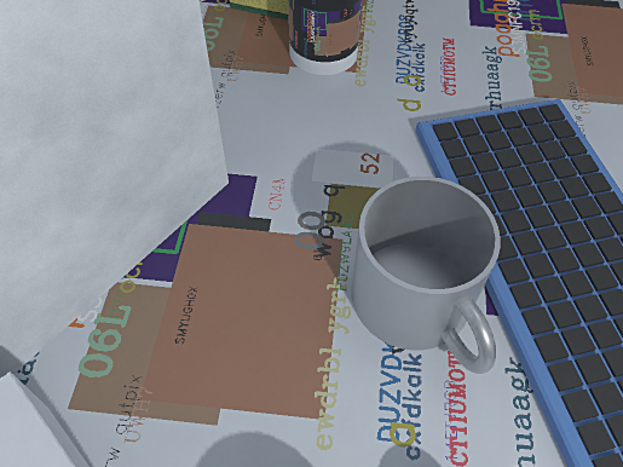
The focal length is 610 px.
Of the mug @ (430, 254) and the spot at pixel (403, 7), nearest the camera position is the mug @ (430, 254).
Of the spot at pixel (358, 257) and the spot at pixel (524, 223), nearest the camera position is the spot at pixel (358, 257).
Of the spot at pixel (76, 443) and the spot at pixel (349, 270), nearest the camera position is the spot at pixel (76, 443).
